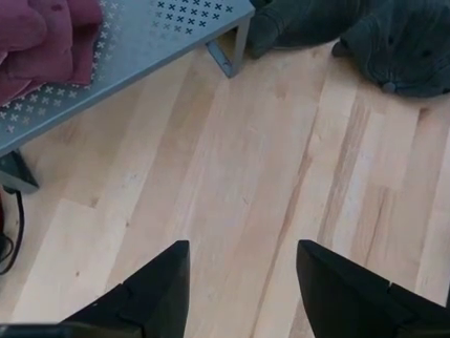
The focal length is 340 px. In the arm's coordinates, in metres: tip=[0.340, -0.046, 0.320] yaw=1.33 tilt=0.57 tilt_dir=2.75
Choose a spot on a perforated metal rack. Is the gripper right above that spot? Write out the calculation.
Perforated metal rack: at (155, 29)
Spot straight below the gripper: (195, 262)
Error right in the image ≈ -0.047 m
Error up in the image ≈ 0.225 m
Image right, in the arm's axes = (cos(yaw), sin(yaw)) = (cos(1.33), sin(1.33)) = (0.238, 0.971)
Image up, in the arm's axes = (-sin(yaw), cos(yaw)) = (-0.971, 0.238)
Move = error right × image right + error up × image up = -0.047 × (0.238, 0.971) + 0.225 × (-0.971, 0.238) = (-0.230, 0.008) m
Goal = tip + move = (0.340, -0.046) + (-0.230, 0.008) = (0.110, -0.038) m
Distance to move = √((-0.230)² + 0.008²) = 0.230 m
Lined up (within 0.02 m)? 0.230 ≥ 0.02, so no
